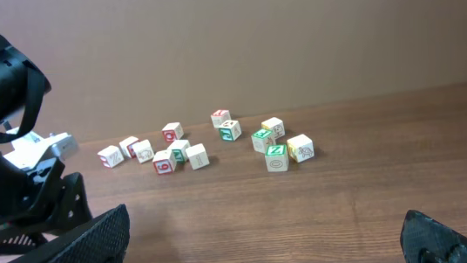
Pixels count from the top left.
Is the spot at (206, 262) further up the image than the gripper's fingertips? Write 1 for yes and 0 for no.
0
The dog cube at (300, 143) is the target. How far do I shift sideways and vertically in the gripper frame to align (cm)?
5.1cm right, then 14.5cm down
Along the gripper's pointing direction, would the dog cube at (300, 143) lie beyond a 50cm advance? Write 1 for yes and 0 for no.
0
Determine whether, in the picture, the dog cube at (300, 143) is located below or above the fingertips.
above
